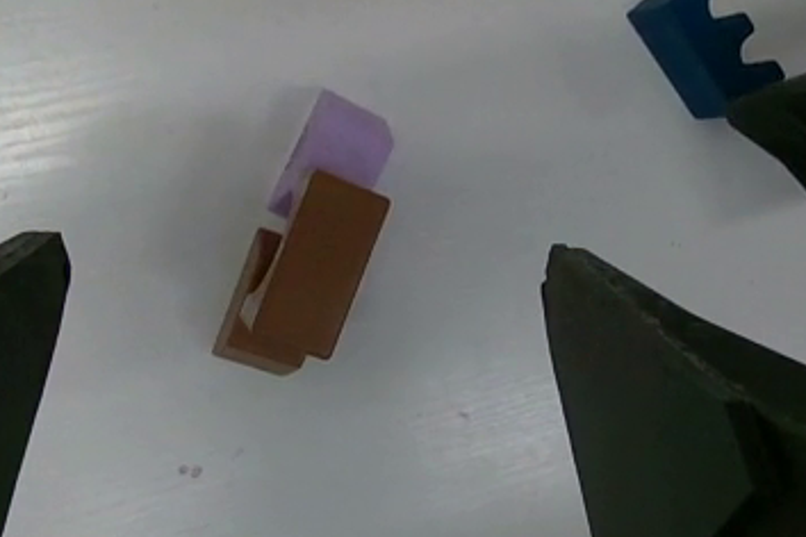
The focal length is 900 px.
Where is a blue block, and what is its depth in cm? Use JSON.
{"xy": [695, 48], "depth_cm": 36.7}
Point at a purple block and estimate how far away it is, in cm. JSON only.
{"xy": [347, 142], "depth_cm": 33.4}
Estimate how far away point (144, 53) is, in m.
0.338
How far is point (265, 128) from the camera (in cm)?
35.0
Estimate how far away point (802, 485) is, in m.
0.068
